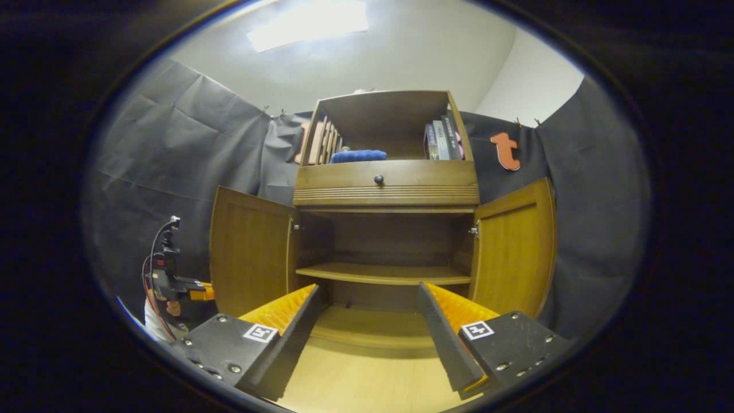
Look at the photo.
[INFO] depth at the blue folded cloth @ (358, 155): 57.4 centimeters.
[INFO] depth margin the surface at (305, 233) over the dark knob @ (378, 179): 12.7 centimeters.
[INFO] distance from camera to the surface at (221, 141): 60.0 centimeters.
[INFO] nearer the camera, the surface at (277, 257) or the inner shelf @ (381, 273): The surface at (277, 257).
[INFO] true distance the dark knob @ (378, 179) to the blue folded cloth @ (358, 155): 14.3 centimeters.
